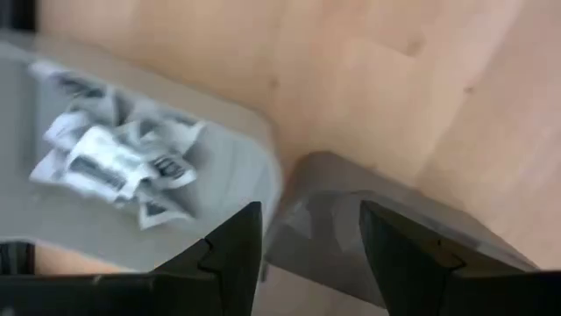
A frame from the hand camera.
[request] what depth is the packets near <115, 162> at
I need it in centimeters.
[reply] About 20.3cm from the camera.
[request] what depth is point <311, 178> at
I need it in centimeters.
[reply] About 21.9cm from the camera.
[request] what depth is point <506, 74> at
I need it in centimeters.
[reply] About 19.2cm from the camera.
[request] what depth is point <342, 183> at
I need it in centimeters.
[reply] About 21.2cm from the camera.
[request] what depth is point <86, 156> at
I need it in centimeters.
[reply] About 20.5cm from the camera.
[request] what depth is point <206, 89> at
I need it in centimeters.
[reply] About 21.4cm from the camera.
[request] What distance separates point <121, 69> from the camera (centimeters)?
[reply] 18.5cm, roughly.
[request] How far away from the viewer does point <409, 124> sit (centimeters)?
[reply] Estimated at 20.9cm.
